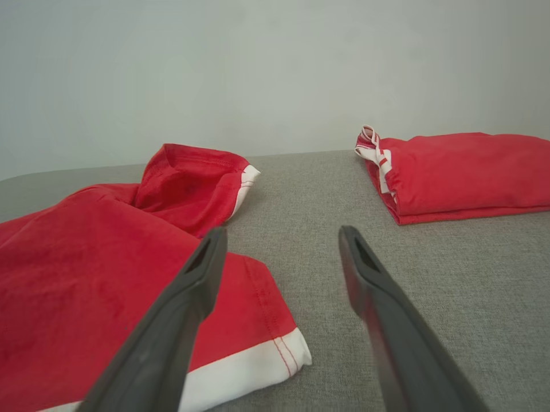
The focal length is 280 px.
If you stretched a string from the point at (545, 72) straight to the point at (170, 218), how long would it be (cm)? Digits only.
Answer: 53.2
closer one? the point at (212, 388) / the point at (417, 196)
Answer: point at (212, 388)
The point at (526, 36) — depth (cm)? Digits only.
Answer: 35.5
